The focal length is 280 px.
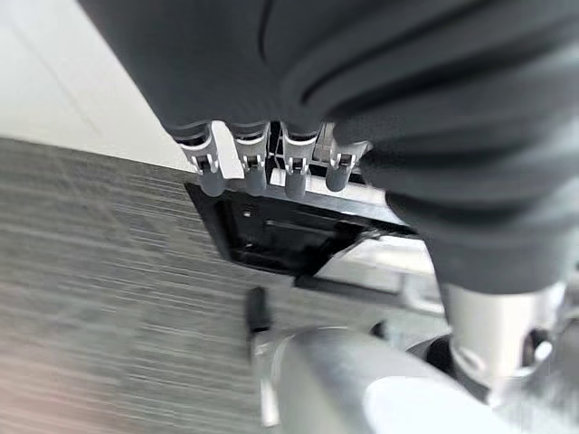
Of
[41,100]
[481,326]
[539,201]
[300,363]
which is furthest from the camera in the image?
[41,100]

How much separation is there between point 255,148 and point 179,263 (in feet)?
2.19

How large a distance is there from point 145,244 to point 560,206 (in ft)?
2.66

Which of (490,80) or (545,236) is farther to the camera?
(545,236)

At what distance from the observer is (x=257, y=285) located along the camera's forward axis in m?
0.74

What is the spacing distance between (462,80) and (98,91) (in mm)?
719

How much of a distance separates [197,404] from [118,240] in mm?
457

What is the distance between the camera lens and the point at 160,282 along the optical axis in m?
0.72

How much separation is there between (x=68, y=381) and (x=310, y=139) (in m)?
0.83

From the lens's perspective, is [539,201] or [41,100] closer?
[539,201]

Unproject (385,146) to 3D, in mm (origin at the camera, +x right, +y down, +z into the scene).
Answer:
(22, -21, 66)

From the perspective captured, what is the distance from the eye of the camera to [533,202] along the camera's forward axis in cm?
7.4

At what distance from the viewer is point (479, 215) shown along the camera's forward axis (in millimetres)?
81

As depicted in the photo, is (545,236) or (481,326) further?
(481,326)

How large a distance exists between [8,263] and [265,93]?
3.123 ft

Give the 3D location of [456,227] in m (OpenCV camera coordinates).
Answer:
(0.051, -0.002, 0.087)

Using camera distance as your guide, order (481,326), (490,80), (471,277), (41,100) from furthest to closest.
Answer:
1. (41,100)
2. (481,326)
3. (471,277)
4. (490,80)

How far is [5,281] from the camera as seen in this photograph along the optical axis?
68.1 centimetres

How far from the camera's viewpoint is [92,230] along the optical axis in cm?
73.5

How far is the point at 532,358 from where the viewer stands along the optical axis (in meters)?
0.17

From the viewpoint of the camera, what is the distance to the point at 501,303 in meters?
0.13

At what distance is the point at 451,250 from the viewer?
0.10 metres

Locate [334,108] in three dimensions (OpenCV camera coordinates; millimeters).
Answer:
(9, -28, 61)
